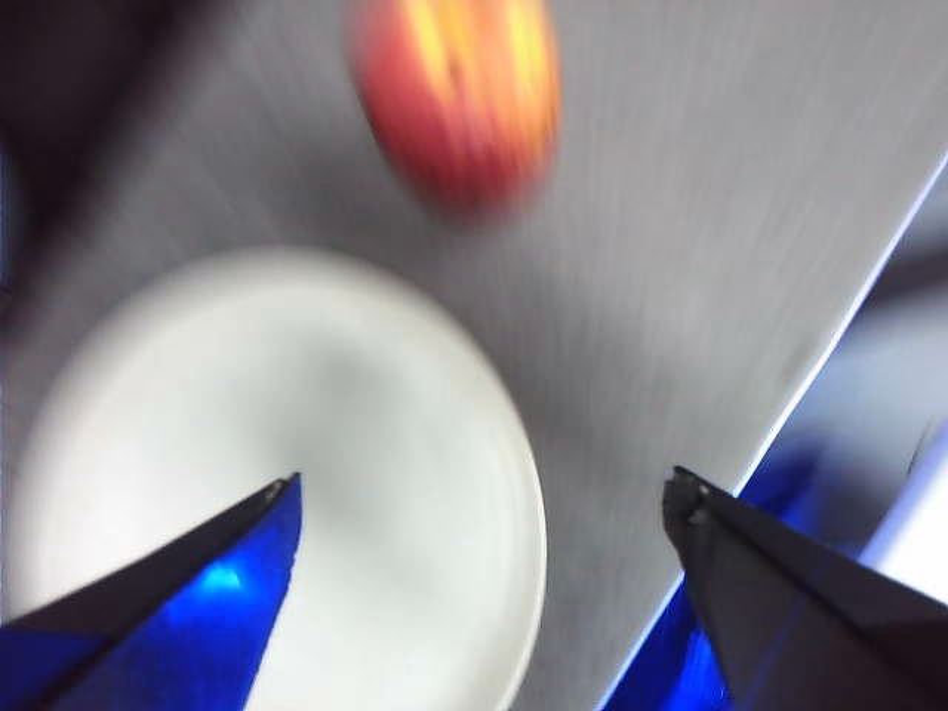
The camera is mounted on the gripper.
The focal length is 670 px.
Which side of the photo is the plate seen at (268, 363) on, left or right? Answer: left
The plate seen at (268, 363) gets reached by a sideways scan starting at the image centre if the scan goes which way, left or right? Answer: left
